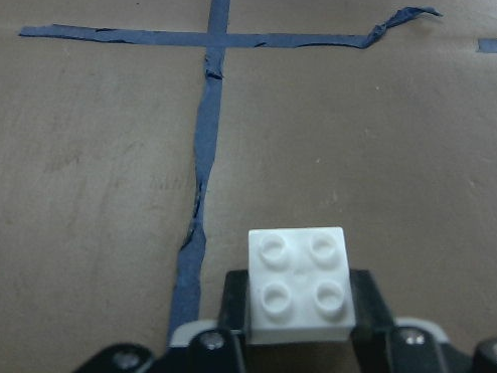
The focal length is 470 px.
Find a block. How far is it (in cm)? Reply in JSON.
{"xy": [301, 303], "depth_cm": 13.8}
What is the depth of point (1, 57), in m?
0.232
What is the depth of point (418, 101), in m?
0.219
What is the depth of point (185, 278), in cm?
16.9
